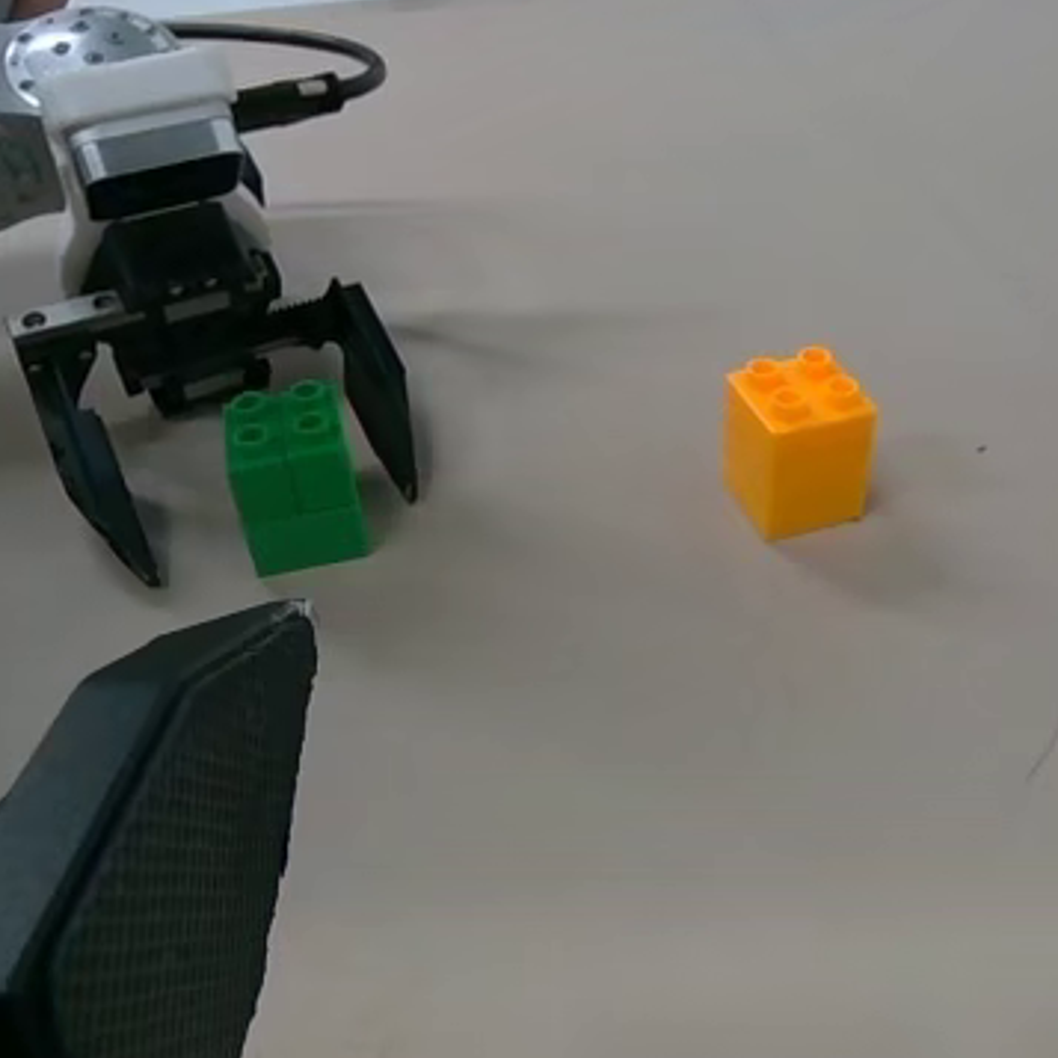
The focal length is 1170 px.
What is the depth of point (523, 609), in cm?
30.6
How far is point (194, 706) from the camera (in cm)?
7.4
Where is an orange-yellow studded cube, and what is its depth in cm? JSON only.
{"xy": [804, 434], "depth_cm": 30.9}
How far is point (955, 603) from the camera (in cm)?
30.7
